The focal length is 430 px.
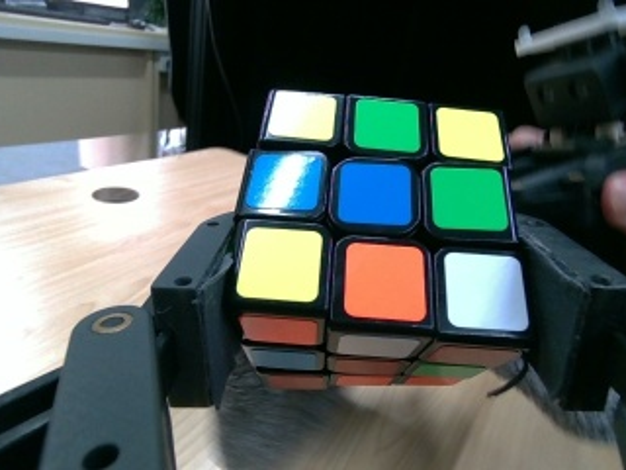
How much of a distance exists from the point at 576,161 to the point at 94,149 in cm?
187.1

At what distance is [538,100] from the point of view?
0.718 feet

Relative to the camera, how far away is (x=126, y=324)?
0.234 ft

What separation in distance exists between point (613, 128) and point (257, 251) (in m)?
0.186

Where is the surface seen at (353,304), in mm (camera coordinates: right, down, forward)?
(8, 14, 85)

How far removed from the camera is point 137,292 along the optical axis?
334 millimetres

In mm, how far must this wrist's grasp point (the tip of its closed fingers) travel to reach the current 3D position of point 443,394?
213

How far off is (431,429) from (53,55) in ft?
5.644

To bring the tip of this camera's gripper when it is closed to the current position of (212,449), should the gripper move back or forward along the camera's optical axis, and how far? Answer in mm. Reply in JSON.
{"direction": "forward", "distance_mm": 111}

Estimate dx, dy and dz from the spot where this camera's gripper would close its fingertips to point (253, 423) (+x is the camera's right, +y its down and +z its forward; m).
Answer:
(-0.047, 0.100, 0.129)

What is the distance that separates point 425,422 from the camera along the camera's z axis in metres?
0.261

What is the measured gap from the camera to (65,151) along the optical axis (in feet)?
5.387

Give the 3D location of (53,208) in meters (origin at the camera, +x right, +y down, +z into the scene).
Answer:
(-0.261, -0.027, 0.434)

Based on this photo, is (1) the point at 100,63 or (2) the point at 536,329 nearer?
(2) the point at 536,329

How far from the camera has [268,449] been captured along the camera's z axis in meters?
0.229

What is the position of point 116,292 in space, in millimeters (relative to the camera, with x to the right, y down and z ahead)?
(-150, 44, 328)

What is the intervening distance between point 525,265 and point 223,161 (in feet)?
1.991

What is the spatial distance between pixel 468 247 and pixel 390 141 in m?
0.034

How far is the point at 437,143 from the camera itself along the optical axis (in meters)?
0.108

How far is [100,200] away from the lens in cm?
47.0

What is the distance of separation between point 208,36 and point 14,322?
1.382 metres

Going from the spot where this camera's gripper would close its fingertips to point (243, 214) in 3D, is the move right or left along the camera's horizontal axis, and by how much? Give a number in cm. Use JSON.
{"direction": "left", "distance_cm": 2.8}

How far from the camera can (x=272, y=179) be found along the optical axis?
0.100m

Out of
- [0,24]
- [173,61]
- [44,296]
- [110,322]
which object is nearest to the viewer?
[110,322]

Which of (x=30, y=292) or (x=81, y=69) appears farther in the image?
(x=81, y=69)

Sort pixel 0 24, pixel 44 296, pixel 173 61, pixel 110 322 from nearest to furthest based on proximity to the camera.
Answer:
1. pixel 110 322
2. pixel 44 296
3. pixel 0 24
4. pixel 173 61
